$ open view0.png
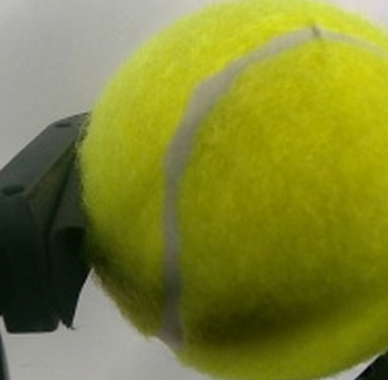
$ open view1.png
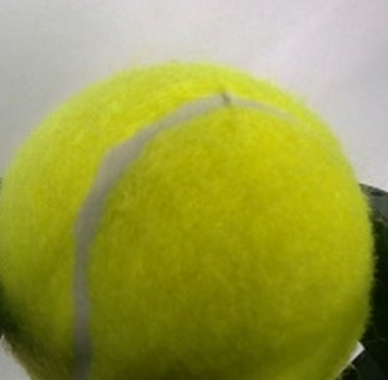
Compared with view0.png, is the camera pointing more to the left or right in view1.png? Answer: Right.
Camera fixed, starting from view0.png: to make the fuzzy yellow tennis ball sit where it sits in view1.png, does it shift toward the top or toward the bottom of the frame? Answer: Toward the bottom.
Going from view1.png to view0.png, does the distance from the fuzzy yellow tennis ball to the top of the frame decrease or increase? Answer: Decrease.
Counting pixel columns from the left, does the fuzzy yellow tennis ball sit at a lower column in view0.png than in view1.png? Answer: No.
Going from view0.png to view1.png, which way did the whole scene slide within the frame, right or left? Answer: Left.
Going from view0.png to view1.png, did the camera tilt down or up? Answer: Up.
